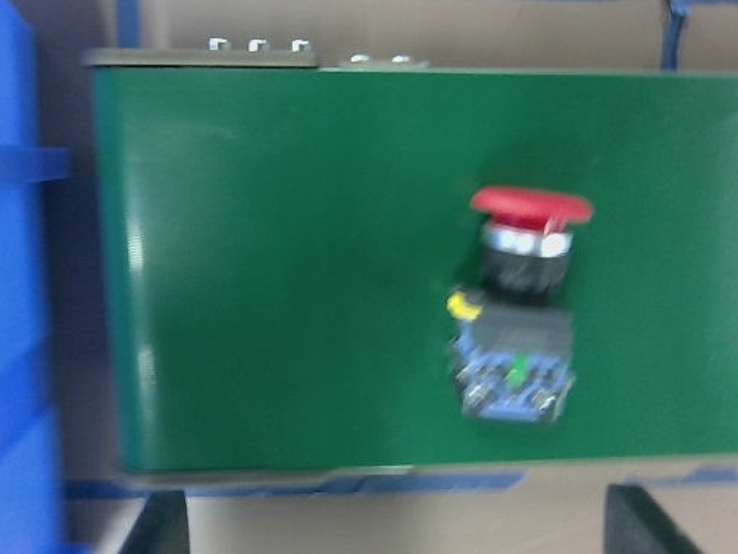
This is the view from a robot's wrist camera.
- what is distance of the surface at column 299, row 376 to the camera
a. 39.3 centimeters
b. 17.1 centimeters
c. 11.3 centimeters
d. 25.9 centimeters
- d
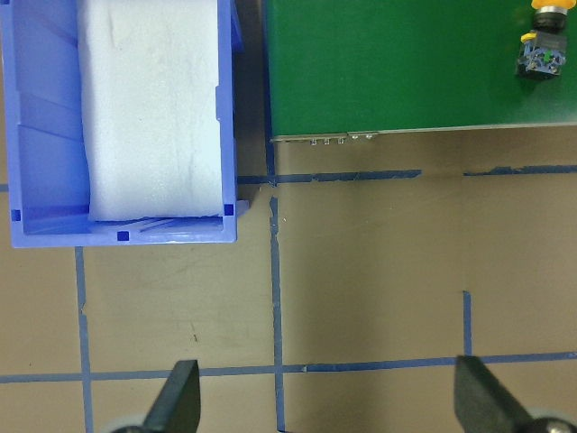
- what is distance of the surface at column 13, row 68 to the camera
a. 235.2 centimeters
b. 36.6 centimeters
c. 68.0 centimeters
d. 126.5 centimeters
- b
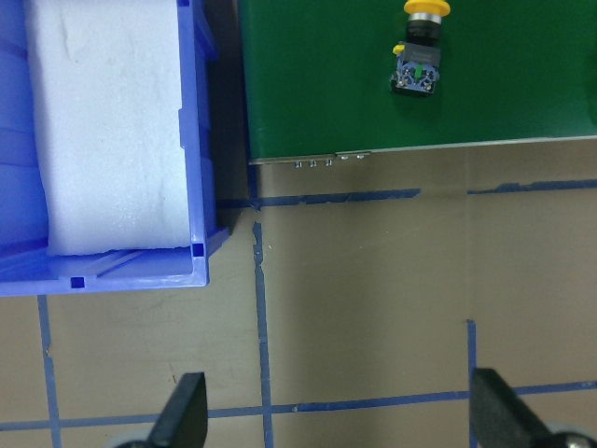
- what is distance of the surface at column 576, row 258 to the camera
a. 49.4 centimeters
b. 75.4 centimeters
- a
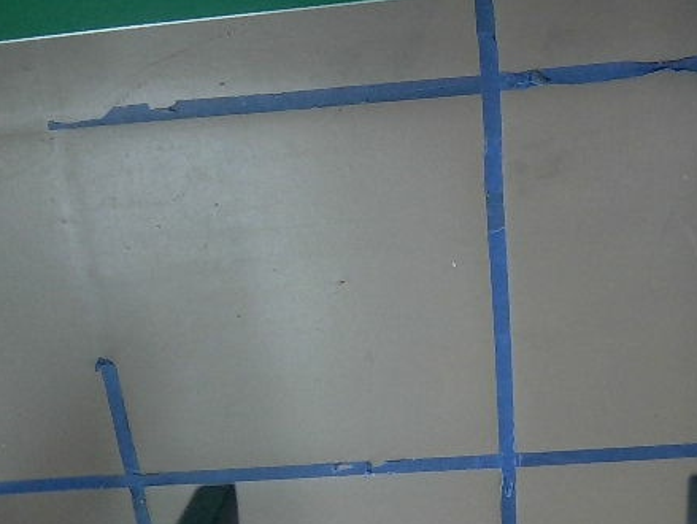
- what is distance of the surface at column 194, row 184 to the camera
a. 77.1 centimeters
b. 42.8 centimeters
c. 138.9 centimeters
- b
